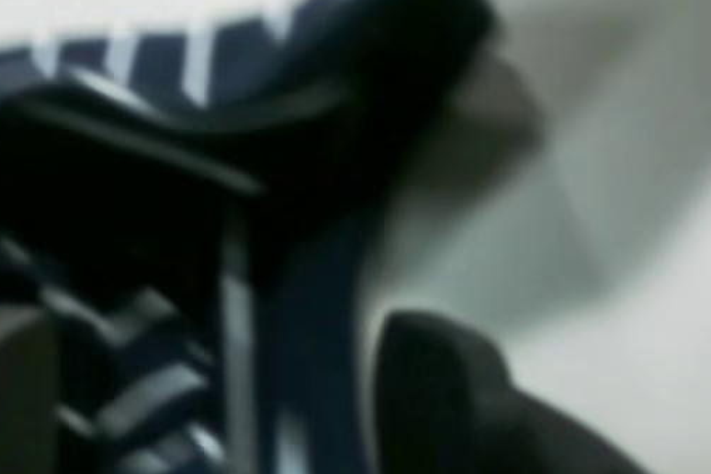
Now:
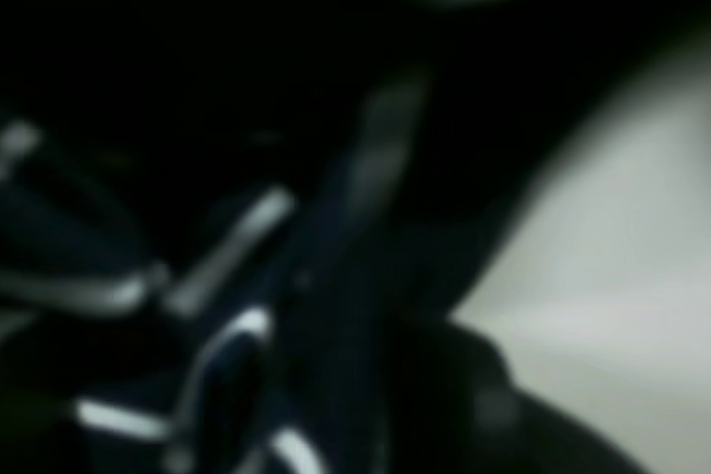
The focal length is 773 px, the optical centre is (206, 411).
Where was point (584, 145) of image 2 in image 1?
[306, 262]
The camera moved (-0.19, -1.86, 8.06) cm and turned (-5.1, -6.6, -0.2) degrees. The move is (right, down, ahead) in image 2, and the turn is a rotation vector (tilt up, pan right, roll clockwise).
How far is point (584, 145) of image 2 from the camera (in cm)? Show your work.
Match in image 1: (306, 262)
Lens distortion: small
Without the rotation = (306, 262) rotated by (5.1, 6.6, 0.2) degrees = (402, 185)
Parallax in x = 402 - 584 = -182 px
Pixels from centre = 402 - 206 = 196 px
Depth = (focal length * move right - pixels from centre * move ahead) / parallax = (773 * (-0.19) - 196 * 8.06) / (-182) = (-146.87 - 1579.76) / (-182) = -1726.63 / (-182) = 9.5 cm
